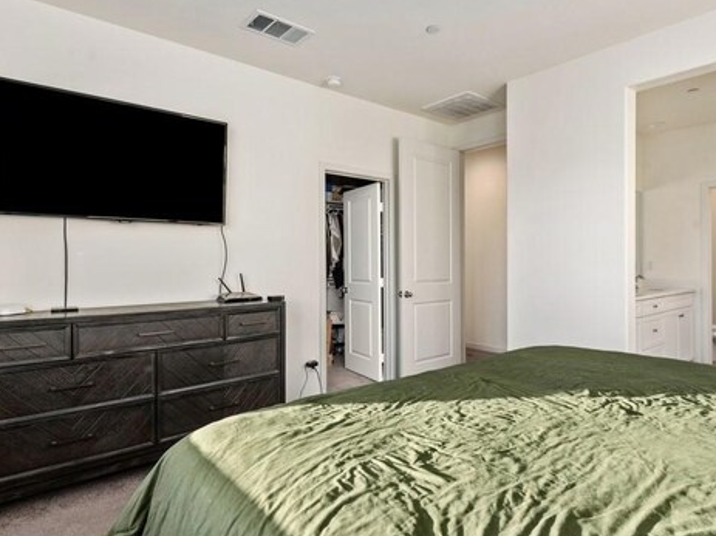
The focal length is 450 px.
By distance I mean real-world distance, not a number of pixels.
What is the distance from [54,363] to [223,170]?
1.53m

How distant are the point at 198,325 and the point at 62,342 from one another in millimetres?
633

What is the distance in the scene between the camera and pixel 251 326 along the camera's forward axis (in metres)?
2.89

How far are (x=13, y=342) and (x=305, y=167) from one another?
2.22 metres

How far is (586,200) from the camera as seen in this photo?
3090 mm

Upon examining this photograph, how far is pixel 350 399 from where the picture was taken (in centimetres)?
142

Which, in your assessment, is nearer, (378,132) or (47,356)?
(47,356)

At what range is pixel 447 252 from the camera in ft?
14.9

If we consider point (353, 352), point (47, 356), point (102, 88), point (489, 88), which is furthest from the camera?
point (353, 352)

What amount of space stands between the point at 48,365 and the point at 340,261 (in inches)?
127

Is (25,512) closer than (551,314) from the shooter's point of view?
Yes

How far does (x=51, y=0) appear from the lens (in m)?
2.62

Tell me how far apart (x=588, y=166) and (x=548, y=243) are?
0.62 m

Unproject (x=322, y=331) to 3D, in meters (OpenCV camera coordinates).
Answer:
(-0.28, 0.52, 3.80)

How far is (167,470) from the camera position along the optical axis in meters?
1.17

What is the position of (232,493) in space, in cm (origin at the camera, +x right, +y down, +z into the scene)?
(-25, 45, 95)

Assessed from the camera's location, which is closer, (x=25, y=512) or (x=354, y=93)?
(x=25, y=512)

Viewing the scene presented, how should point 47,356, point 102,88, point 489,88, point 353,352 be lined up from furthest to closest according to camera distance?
point 353,352 → point 489,88 → point 102,88 → point 47,356

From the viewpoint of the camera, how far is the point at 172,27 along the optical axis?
2.87 m

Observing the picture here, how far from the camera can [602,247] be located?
9.87ft

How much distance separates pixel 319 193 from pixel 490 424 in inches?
112

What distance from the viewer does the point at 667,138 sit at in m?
4.76

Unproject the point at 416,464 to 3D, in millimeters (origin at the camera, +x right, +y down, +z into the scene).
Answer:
(129, 419, 973)
